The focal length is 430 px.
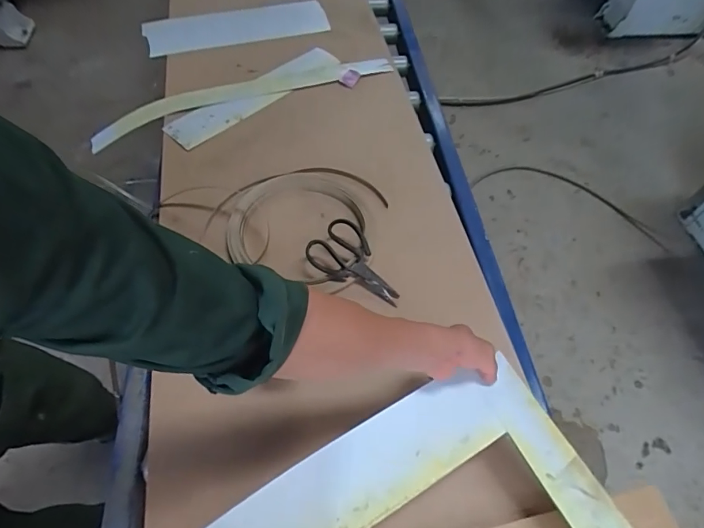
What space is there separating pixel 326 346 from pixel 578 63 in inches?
101.08

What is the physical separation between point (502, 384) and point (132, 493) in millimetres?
564

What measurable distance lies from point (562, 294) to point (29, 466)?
171.2cm

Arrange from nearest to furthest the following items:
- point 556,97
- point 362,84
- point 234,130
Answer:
point 234,130 < point 362,84 < point 556,97

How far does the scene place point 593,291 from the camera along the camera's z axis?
5.007 ft

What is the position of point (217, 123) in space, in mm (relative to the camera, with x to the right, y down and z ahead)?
(-327, -342, 1047)

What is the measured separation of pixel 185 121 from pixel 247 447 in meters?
0.779

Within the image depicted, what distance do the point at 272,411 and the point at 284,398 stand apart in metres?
0.025

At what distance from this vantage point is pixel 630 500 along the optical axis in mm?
625

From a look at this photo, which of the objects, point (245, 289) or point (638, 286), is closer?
point (245, 289)

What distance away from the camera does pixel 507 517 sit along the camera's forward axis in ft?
1.975

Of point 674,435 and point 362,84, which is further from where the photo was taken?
point 674,435

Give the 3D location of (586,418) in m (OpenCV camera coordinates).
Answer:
(0.703, 0.463, 1.291)

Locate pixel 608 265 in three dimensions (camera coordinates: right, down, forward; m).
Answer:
(0.944, 0.005, 1.591)

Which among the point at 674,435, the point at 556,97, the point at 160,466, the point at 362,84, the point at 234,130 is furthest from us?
the point at 556,97

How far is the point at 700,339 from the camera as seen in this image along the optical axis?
143.5 centimetres

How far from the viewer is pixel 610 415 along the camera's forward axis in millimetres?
1303

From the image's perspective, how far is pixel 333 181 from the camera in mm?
916

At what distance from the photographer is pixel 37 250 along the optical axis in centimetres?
20.9

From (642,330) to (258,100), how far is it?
4.649 ft

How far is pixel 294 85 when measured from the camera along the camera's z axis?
107.8cm

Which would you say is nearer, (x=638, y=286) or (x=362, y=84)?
(x=362, y=84)

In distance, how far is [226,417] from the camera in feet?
2.188
